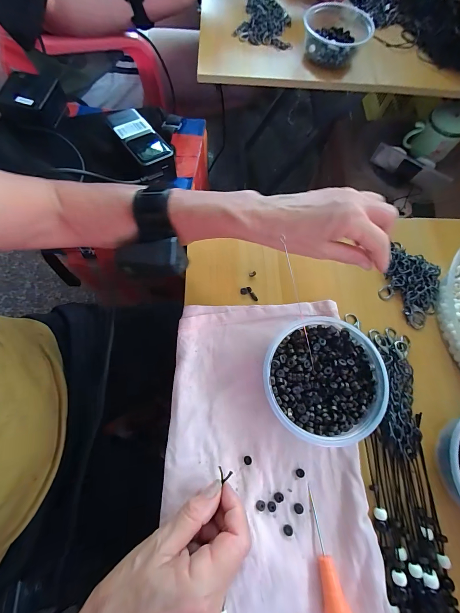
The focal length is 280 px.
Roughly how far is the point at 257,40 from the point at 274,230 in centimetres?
46.1

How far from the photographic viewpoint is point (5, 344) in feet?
1.08

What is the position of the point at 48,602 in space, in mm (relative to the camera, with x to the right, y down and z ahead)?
(-202, 331, 309)

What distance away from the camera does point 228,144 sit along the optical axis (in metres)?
1.00

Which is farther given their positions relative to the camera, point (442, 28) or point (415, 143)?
point (415, 143)

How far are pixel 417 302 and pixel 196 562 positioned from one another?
0.33 meters

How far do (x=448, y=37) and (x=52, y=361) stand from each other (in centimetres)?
82.2

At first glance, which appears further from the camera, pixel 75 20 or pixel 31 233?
pixel 75 20

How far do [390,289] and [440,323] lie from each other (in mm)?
65

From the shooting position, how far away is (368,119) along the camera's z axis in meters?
0.62

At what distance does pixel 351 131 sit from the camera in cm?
64.3

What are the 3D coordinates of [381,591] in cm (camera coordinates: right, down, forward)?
(12.2, 22.9, 22.3)

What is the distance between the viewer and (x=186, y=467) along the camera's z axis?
0.26 m

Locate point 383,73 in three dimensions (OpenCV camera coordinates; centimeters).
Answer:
(26.1, -39.8, 47.2)

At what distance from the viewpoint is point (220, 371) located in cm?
28.9

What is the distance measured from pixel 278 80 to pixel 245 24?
0.426 ft

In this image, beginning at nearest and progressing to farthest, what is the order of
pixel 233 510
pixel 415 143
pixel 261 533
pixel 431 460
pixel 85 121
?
pixel 233 510 → pixel 261 533 → pixel 431 460 → pixel 85 121 → pixel 415 143

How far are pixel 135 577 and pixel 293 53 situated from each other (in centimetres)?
70.9

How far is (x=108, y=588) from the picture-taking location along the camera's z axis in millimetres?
195

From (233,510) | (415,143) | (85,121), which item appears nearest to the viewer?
(233,510)

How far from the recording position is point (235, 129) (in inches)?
37.32

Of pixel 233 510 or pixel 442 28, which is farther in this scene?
pixel 442 28

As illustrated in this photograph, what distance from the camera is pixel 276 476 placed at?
0.26 m
